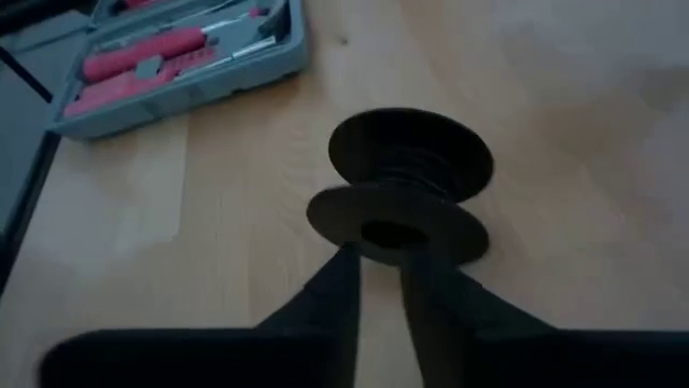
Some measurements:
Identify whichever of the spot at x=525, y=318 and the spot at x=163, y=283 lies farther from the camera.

The spot at x=163, y=283, by depth.

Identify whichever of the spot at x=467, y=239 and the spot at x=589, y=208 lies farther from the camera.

The spot at x=589, y=208, by depth.

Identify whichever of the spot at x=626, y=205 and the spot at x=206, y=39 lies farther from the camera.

The spot at x=206, y=39, by depth.

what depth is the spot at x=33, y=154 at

0.286 meters, roughly.

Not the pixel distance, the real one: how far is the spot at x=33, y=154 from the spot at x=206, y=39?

0.172 meters

